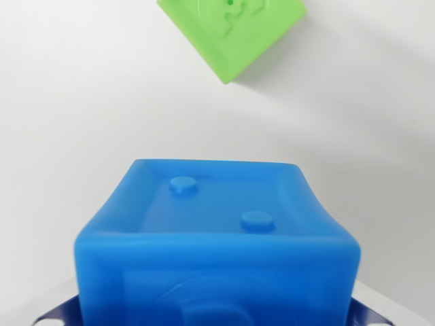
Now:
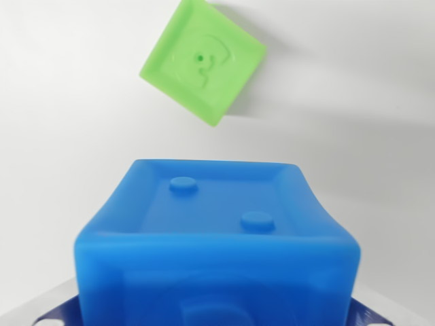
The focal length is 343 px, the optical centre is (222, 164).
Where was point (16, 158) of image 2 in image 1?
out of view
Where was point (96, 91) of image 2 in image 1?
[98, 18]
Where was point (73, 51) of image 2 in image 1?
out of view
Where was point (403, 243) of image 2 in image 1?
[382, 264]
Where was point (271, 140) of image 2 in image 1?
[277, 122]
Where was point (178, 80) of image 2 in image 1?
[199, 20]
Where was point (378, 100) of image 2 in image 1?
[398, 107]
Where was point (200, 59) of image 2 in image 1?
[229, 2]
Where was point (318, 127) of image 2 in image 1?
[329, 121]
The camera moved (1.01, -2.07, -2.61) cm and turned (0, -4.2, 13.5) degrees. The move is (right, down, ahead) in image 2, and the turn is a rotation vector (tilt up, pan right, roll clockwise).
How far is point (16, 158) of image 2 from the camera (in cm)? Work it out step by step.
Same point in image 1: out of view, so can't triangulate
Depth by eye ≈ 26.9 cm
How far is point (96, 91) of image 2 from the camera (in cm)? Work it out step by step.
Same point in image 1: (98, 18)
Lens distortion: small
Corrected for the turn = (98, 18) rotated by (0, 4.2, -13.5) degrees = (96, 51)
Shift in y = 51 - 91 = -40 px
Pixels from centre = 51 - 164 = -113 px
Depth = (focal length · move down - pixels from centre · move ahead) / shift = (343 · (-2.07) - (-113) · (-2.61)) / (-40) = (-710.01 - 294.93) / (-40) = -1004.94 / (-40) = 25.1 cm
